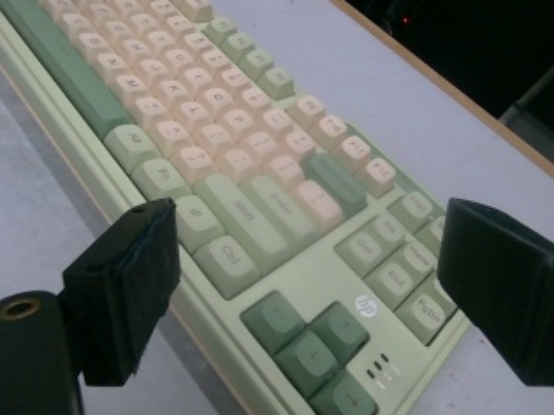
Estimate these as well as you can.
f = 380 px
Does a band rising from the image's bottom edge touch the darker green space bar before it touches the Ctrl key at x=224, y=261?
no
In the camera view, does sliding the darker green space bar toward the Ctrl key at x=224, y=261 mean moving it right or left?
right
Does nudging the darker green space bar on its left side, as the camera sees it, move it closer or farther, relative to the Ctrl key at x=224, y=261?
closer
